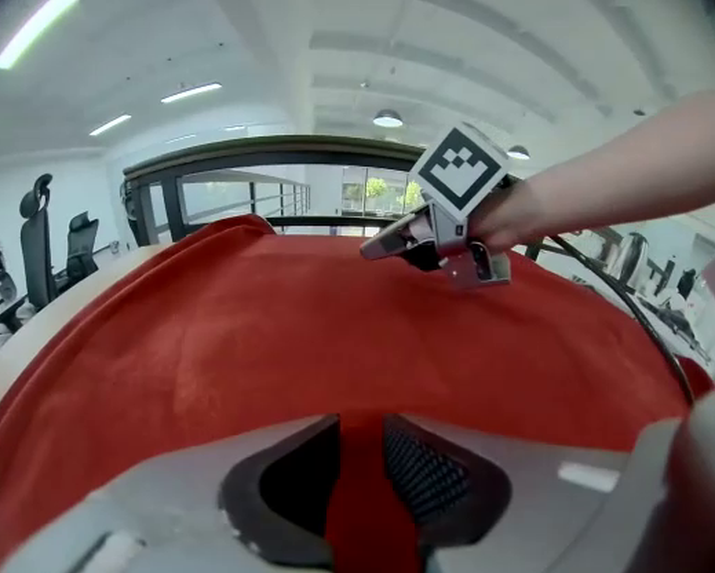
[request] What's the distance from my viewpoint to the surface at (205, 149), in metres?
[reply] 0.466 metres
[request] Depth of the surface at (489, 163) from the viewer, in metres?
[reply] 0.150 metres
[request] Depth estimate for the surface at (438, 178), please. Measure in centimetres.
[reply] 17.3 centimetres
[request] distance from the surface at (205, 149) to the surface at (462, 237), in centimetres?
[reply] 68.6 centimetres
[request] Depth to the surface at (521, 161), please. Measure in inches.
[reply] 174.6 inches
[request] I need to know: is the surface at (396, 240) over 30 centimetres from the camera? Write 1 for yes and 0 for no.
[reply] 0
